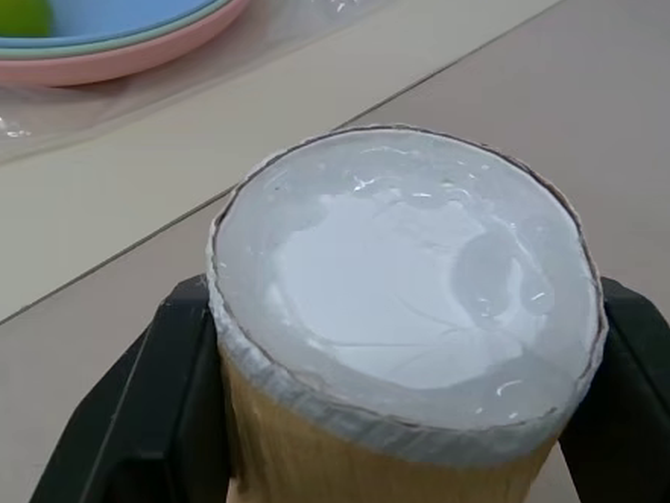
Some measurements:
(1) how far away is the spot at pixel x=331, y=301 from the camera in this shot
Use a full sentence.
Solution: From where the picture was taken, the spot at pixel x=331, y=301 is about 7.1 cm away.
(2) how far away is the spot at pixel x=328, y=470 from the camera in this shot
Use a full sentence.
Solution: From where the picture was taken, the spot at pixel x=328, y=470 is about 6.7 cm away.
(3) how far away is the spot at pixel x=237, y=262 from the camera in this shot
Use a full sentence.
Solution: From where the picture was taken, the spot at pixel x=237, y=262 is about 7.3 cm away.
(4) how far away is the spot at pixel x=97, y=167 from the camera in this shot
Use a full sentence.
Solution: From where the picture was taken, the spot at pixel x=97, y=167 is about 22.4 cm away.
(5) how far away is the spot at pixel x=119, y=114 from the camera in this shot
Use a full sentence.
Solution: From where the picture was taken, the spot at pixel x=119, y=114 is about 24.5 cm away.
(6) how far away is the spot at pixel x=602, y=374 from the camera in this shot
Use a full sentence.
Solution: From where the picture was taken, the spot at pixel x=602, y=374 is about 7.6 cm away.
